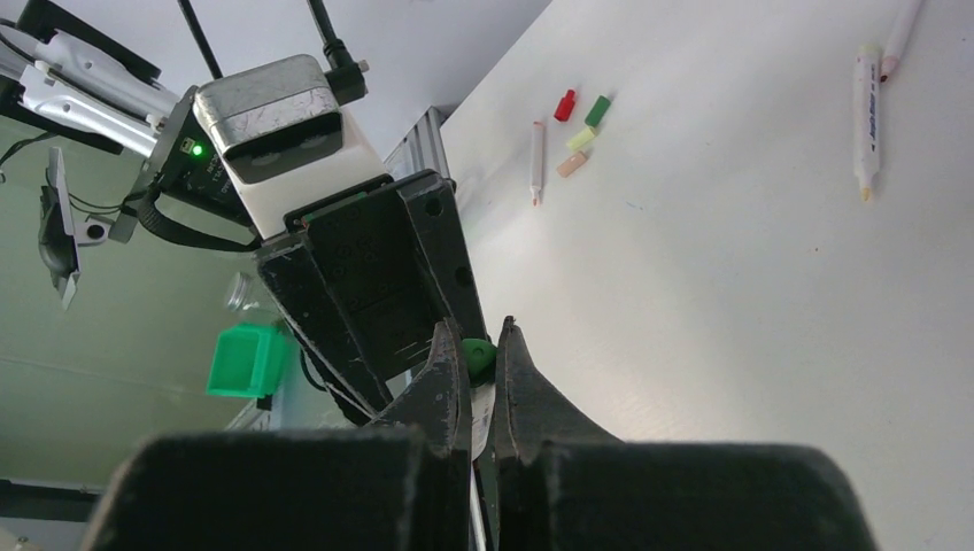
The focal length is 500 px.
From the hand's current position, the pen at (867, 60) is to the right.
